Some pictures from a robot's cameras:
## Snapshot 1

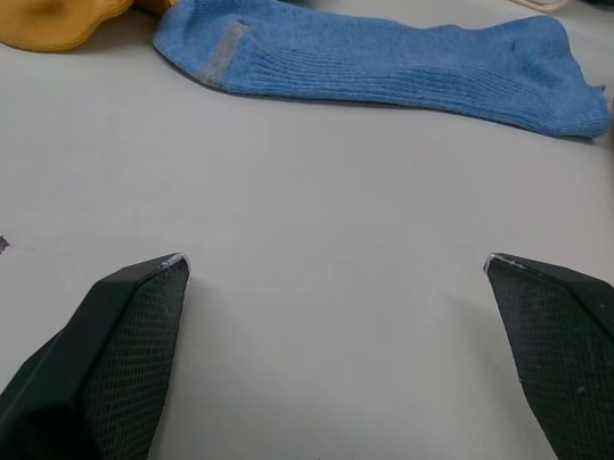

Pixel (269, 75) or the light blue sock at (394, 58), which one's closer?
Pixel (269, 75).
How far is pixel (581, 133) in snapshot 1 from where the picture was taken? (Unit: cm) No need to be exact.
Approximately 20 cm.
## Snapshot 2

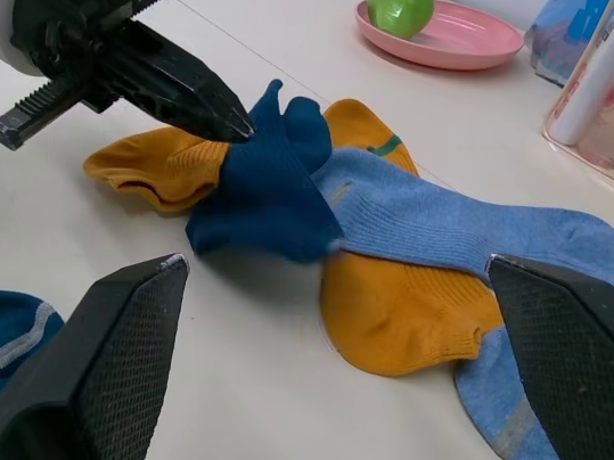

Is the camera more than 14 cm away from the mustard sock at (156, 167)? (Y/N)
Y.
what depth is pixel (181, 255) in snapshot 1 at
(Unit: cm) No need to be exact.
Approximately 10 cm.
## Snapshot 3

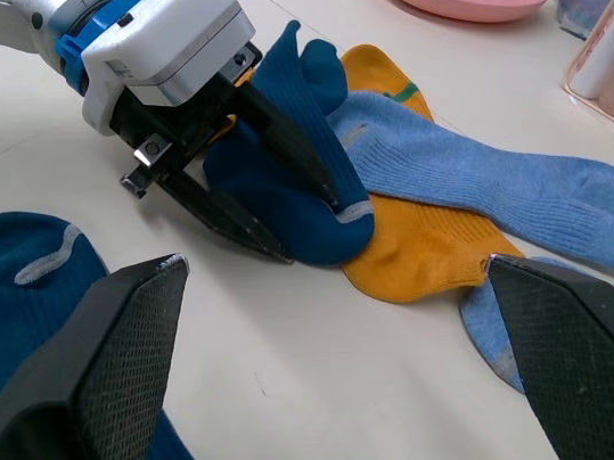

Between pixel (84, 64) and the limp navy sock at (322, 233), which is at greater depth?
The limp navy sock at (322, 233).
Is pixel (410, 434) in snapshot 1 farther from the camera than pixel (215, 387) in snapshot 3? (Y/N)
N.
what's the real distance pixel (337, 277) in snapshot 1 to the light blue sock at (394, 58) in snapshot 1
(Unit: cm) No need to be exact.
Approximately 13 cm.
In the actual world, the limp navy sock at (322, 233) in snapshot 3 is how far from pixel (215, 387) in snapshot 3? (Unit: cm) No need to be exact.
Approximately 9 cm.
